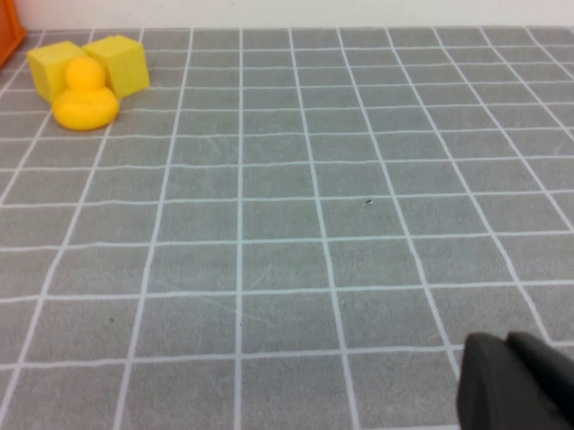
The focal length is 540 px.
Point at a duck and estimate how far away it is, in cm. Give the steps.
Location: (86, 107)
Edges: (66, 65), (95, 128)
Apparent span = √((95 - 66)² + (128 - 65)²) = 69 px
Real span ≈ 5.1 cm
Depth = focal length · real span / apparent span = 540 · 5.1 / 69 = 39.9 cm
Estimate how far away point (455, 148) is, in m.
0.408
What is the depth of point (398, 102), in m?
0.460
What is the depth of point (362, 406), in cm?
24.3
